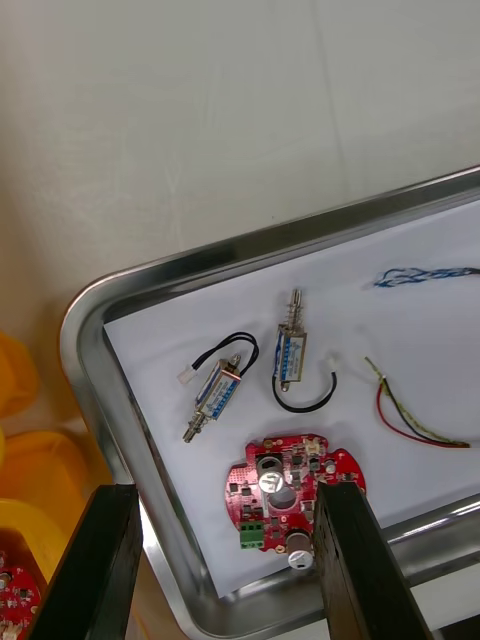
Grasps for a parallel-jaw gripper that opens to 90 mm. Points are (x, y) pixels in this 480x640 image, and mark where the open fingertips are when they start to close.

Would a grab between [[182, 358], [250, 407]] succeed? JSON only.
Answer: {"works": true}

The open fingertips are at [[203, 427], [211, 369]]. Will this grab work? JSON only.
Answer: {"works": false, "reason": "too_narrow"}

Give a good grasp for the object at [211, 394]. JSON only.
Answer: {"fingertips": [[182, 381], [231, 415]]}

